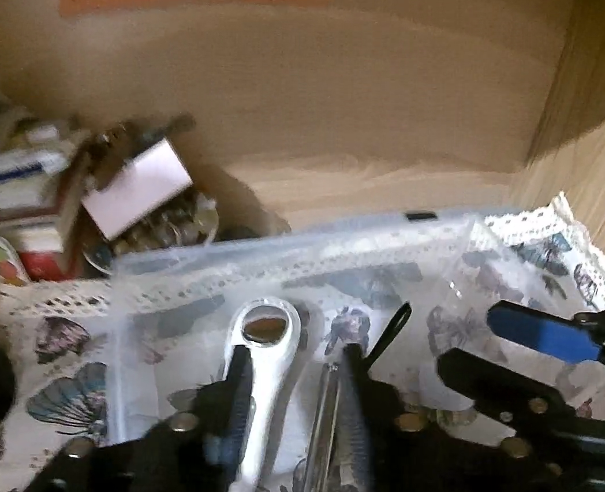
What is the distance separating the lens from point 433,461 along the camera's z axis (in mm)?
65

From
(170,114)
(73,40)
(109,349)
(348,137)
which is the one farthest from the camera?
(348,137)

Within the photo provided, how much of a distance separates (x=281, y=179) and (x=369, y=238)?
0.100m

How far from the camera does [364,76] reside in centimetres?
29.0

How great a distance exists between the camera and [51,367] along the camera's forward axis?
7.18 inches

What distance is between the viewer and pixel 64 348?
0.629ft

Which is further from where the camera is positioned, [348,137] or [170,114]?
[348,137]

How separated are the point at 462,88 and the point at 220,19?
249 millimetres

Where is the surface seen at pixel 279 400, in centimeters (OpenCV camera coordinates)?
(-1.4, 9.4, 20.2)

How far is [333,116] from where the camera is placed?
308 mm

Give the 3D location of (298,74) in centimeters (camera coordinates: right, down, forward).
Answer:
(-0.3, -14.3, 27.2)

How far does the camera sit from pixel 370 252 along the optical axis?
0.312 metres

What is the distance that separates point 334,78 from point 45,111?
0.797 ft

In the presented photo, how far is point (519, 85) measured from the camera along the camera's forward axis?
33.6cm

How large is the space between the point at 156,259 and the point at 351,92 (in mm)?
222

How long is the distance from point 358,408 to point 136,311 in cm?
18.2

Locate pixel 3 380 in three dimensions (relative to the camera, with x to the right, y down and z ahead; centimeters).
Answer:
(-20.4, 8.8, 16.4)

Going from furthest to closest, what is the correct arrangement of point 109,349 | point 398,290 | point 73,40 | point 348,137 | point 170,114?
point 348,137 → point 398,290 → point 170,114 → point 73,40 → point 109,349

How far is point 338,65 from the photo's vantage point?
277mm

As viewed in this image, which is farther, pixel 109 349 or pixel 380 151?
pixel 380 151

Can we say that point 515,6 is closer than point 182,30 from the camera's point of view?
No

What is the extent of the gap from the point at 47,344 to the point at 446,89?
41.6cm

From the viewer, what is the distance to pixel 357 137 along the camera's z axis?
33.1 centimetres
